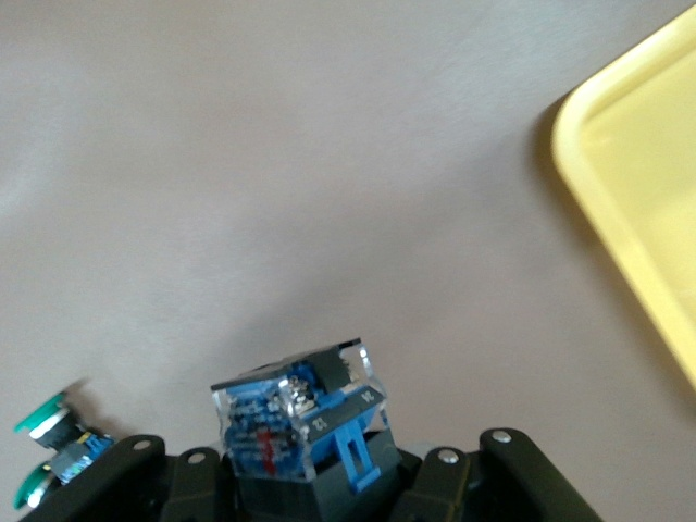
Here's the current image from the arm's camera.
> how far the held button at [52, 418] from the spot at pixel [70, 268]
In inches, please. Just the number.
4.7
> how far the spot at pixel [389, 369] from the spot at pixel [367, 266]
In inches, please. Just the number.
3.1
> how far the spot at pixel [516, 386] from the spot at pixel [81, 61]
In inches, please. Just the number.
15.0
> how far the spot at pixel [618, 277] from the spot at pixel [417, 50]
In inches, please. Just the number.
7.8
> Estimate the camera's range to the held button at [52, 418]. In inches, please. Just the number.
12.9
> Does the spot at pixel [70, 268] sit beyond the 10 inches mark from the camera? Answer yes or no.
Yes
> Is the spot at pixel [417, 50] farther from the camera than the spot at pixel [389, 369], or is it the other way around?
spot at pixel [389, 369]
